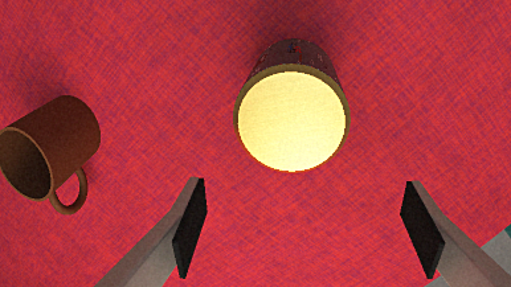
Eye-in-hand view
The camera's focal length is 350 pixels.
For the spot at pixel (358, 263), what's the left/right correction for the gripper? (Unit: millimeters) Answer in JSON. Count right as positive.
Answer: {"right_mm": 75}
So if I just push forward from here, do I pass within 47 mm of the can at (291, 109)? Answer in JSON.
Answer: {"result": true}
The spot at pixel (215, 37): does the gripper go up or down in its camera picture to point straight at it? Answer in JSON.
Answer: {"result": "up"}
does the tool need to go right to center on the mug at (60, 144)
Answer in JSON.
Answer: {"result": false}
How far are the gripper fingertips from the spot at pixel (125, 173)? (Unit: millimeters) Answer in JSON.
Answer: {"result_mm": 283}
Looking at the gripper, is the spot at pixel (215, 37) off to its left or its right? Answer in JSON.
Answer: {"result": "left"}
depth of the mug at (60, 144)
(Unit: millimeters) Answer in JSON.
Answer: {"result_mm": 272}
